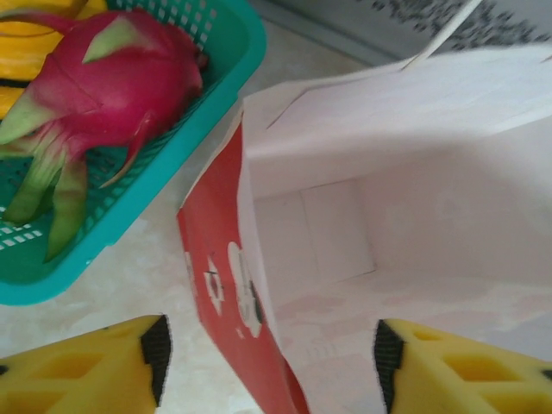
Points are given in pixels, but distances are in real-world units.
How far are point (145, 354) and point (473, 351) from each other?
0.073m

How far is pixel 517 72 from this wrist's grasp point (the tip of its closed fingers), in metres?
0.143

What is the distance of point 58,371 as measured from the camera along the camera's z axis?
0.070 m

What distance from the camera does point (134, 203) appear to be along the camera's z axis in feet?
0.727

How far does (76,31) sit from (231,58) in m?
0.112

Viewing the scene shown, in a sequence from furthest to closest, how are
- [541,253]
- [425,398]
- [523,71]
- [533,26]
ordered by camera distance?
[533,26], [541,253], [523,71], [425,398]

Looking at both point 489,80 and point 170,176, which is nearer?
point 489,80

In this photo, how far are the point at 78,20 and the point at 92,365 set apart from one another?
26.0cm

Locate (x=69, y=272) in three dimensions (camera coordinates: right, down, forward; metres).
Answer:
(-0.123, 0.039, 0.206)

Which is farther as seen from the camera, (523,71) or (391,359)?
(523,71)

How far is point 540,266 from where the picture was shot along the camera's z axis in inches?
8.84

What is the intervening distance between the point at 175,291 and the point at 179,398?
100mm

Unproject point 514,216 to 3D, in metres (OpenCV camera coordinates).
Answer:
(0.174, 0.005, 0.239)

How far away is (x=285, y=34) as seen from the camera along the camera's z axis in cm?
38.5

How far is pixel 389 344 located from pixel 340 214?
31.0cm

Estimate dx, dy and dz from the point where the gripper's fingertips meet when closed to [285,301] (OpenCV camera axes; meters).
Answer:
(0.015, 0.063, 0.266)

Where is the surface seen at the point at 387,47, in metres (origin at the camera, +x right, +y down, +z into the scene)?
(0.152, -0.210, 0.434)

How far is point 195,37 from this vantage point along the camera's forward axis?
29.5 cm

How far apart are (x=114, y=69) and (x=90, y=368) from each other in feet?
0.690

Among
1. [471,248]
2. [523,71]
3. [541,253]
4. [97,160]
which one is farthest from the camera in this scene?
[97,160]

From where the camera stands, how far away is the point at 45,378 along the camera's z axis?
65 mm

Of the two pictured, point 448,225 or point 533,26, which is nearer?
point 448,225

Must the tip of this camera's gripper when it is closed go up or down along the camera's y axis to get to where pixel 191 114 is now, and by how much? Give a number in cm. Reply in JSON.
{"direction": "up", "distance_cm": 10.7}

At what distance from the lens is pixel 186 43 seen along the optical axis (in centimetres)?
26.8

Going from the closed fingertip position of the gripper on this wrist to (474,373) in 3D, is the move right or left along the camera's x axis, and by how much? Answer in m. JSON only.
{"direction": "right", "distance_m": 0.043}

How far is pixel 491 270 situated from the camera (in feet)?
0.846

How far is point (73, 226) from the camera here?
0.800 ft
